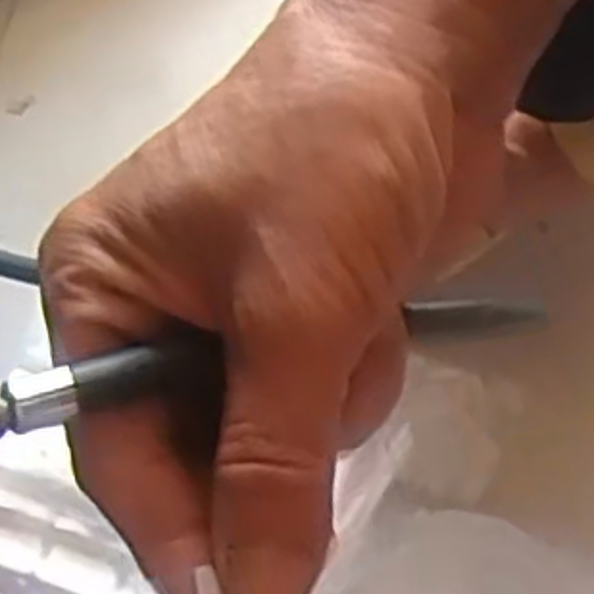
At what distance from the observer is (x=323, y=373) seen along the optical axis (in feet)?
0.72

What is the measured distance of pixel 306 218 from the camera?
21.4 cm

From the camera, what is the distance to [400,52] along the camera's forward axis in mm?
221

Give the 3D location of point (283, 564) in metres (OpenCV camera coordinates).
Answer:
(-0.003, 0.050, 0.225)

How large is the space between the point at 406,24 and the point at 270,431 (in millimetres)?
81

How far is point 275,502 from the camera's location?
0.719 feet

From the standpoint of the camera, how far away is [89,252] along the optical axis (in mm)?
231

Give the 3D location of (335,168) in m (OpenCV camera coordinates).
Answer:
(0.007, -0.024, 0.214)

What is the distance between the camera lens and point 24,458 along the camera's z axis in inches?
19.14

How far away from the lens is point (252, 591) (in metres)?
0.23

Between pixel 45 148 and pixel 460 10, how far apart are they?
13.93 inches

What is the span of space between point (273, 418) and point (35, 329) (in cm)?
32.2

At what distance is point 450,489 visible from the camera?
53.6 cm

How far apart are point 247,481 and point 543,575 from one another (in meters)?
0.35

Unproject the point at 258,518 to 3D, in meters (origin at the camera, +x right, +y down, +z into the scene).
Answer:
(-0.008, 0.041, 0.222)

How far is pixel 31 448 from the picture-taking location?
0.49m

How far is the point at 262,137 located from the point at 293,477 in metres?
0.06
